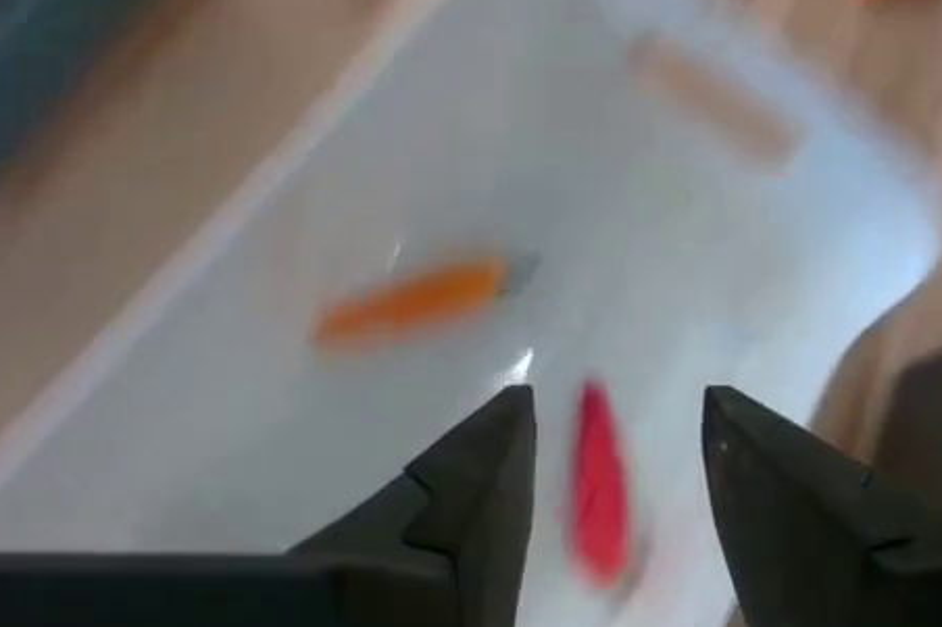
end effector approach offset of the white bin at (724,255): 5.7 inches
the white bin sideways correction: Right by 1.9 inches
